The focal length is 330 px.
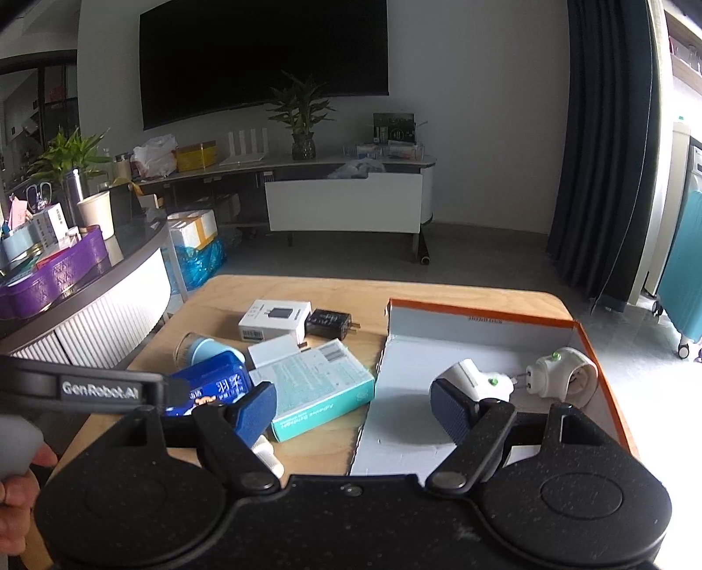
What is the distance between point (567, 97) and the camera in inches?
39.73

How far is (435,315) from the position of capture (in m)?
0.332

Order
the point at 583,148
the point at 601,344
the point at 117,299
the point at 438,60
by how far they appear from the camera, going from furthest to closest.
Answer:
the point at 438,60
the point at 583,148
the point at 601,344
the point at 117,299

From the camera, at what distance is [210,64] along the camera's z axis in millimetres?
1125

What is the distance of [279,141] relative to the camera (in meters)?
1.360

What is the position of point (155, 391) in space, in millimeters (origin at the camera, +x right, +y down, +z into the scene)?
(-78, 33, 108)

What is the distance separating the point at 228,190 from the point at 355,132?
645mm

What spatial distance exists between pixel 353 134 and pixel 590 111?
3.416 feet

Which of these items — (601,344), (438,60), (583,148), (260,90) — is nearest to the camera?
(601,344)

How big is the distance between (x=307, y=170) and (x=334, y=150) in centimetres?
31.2

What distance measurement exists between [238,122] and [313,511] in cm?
166.7

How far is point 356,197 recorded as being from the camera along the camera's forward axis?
43.10 inches

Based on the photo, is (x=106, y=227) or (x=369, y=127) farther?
(x=369, y=127)

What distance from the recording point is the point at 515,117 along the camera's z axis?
1147mm

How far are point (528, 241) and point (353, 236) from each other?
2.904 ft

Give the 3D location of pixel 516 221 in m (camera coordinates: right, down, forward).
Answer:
(0.809, -0.427, 1.440)

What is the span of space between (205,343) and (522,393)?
0.999 ft

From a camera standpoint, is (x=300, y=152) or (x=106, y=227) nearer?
(x=106, y=227)

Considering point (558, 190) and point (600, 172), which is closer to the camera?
point (600, 172)

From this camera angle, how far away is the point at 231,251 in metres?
1.474

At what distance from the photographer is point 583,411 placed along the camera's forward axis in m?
0.239

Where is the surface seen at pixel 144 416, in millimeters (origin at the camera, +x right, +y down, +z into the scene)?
(-57, 30, 72)

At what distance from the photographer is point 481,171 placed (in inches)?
52.61
